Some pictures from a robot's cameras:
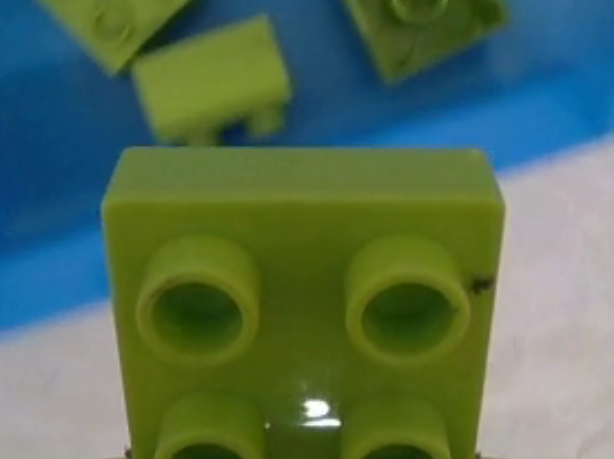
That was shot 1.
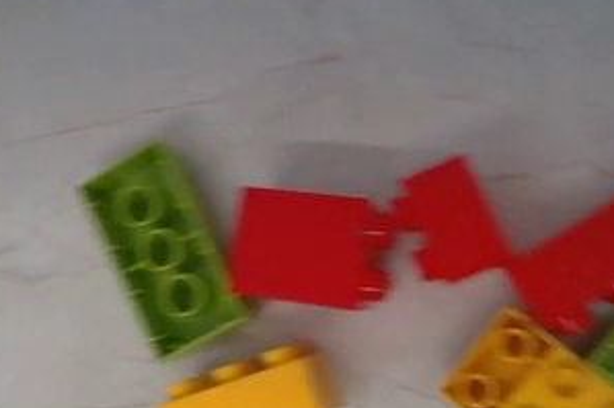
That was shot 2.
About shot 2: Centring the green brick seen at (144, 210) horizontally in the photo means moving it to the right.
